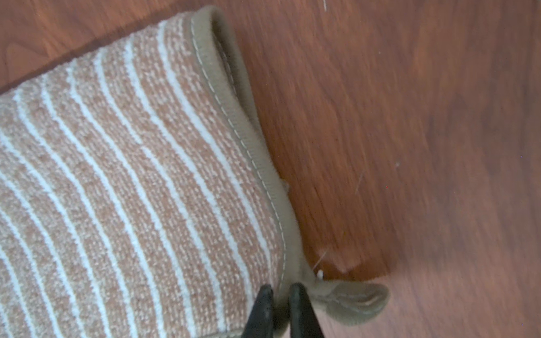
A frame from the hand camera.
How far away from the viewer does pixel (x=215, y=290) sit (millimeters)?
119 millimeters
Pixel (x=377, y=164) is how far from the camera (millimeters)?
105 millimeters
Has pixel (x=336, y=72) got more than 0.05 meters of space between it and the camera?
yes
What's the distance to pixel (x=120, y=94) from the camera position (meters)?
0.11 meters
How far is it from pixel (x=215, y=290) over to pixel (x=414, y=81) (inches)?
4 inches
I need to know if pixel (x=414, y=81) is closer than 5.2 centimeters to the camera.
no
